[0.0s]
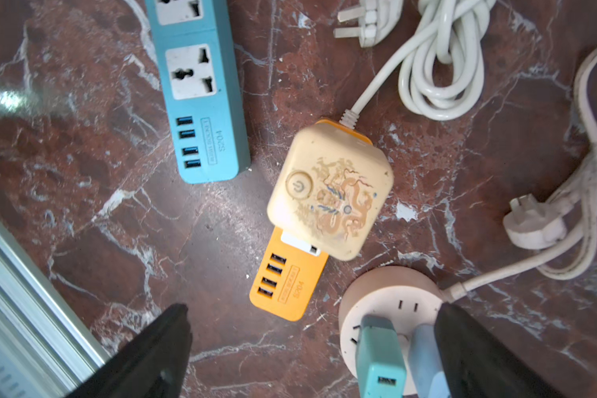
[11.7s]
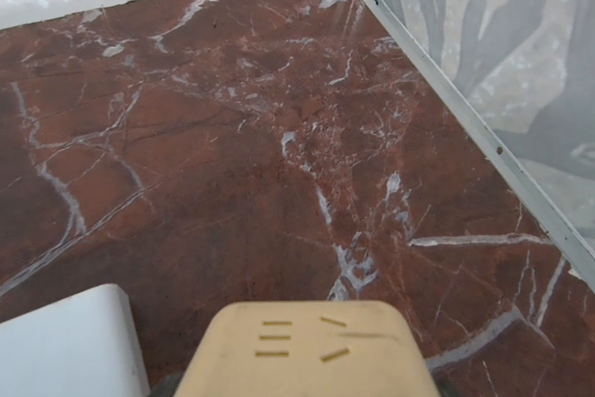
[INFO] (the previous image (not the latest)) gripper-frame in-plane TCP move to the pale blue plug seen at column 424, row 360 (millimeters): 82 to the right, 123 down
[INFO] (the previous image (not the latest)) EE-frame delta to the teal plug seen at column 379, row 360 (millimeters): 45 to the right, 106 down, 45 forward
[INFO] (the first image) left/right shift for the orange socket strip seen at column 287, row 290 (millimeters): 23 to the left
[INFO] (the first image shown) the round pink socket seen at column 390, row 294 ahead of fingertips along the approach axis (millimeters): 90
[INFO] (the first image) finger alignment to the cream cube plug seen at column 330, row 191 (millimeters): 8 to the right, 12 up
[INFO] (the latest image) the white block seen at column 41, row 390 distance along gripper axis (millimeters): 16
